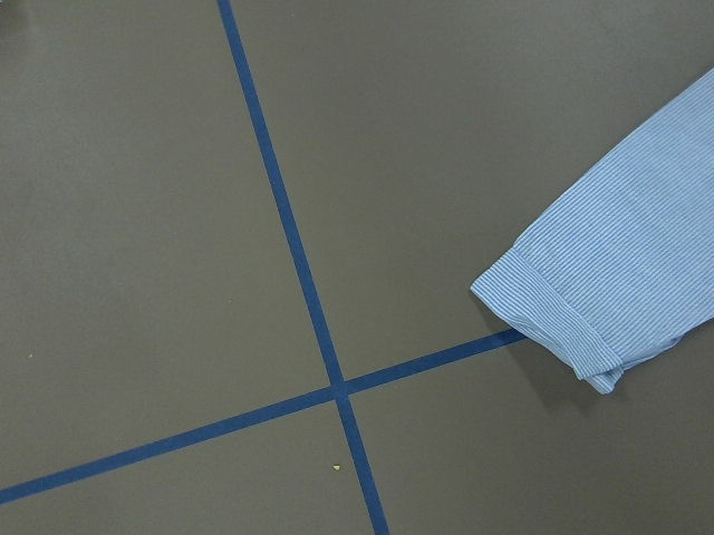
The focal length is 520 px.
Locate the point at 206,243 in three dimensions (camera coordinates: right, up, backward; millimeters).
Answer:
(-116, 21, -399)

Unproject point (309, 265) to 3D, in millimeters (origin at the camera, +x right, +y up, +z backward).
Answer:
(-36, 4, -391)

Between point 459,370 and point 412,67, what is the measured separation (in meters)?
0.24

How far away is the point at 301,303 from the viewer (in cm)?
38.7

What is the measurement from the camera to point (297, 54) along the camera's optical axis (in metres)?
0.42

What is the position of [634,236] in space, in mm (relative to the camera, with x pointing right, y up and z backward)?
(199, 24, -374)

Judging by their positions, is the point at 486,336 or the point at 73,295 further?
the point at 73,295

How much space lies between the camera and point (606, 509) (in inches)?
13.81

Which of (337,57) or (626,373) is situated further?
(337,57)

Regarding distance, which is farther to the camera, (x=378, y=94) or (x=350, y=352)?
(x=378, y=94)

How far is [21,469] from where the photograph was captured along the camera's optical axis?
1.260ft

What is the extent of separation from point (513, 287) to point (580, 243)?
0.06m

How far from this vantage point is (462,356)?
1.225ft

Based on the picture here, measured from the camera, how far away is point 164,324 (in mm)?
392

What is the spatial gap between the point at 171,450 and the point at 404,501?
6.75 inches

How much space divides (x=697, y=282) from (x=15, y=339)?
1.667 ft

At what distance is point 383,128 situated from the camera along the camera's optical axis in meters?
0.40

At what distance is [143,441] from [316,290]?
0.17 meters

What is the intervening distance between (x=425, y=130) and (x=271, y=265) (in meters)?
0.16

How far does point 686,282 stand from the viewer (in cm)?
36.6

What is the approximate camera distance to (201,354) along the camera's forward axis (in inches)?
15.22
